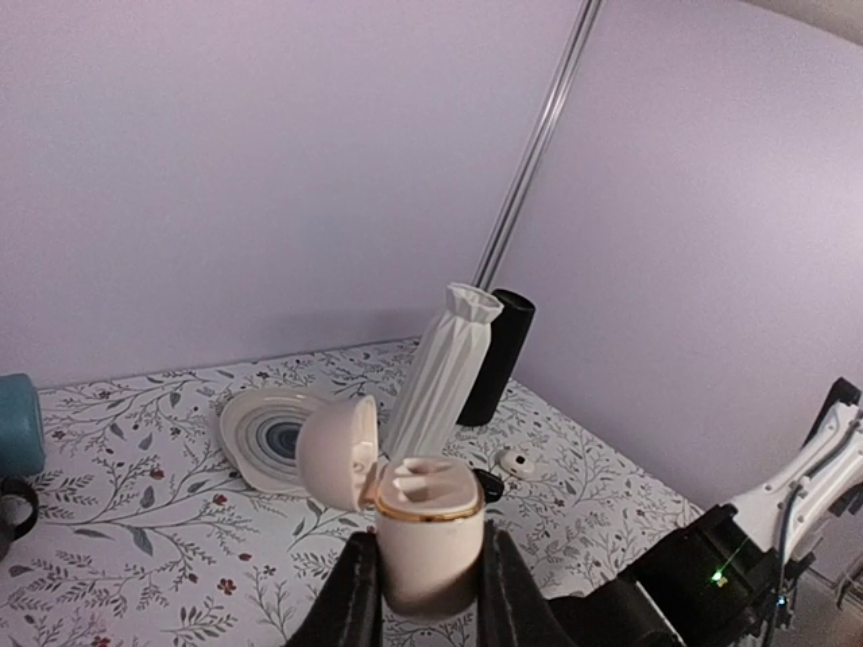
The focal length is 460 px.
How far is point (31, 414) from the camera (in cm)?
30.2
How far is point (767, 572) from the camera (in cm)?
19.9
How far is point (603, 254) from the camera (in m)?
0.864
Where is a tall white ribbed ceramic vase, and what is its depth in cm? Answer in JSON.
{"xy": [448, 360], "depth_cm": 51.9}
